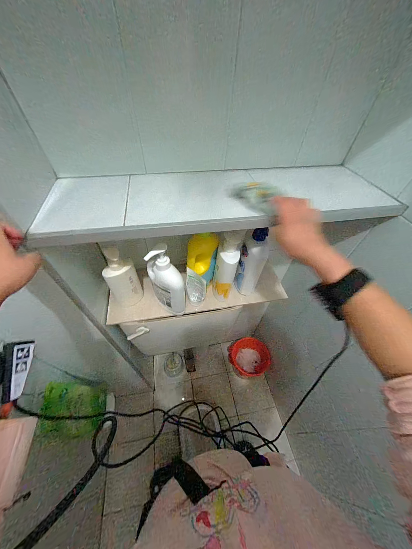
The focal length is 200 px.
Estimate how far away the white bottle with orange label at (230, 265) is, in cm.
57.5
